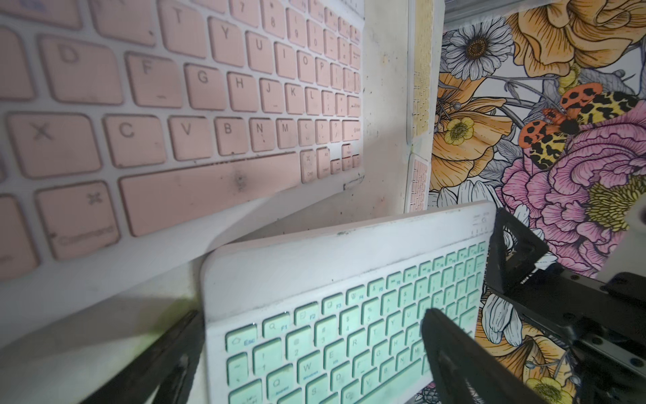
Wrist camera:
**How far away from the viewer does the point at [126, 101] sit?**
6.8 cm.

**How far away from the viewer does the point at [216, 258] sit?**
9.2 cm.

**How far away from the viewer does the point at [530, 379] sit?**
48.2 cm.

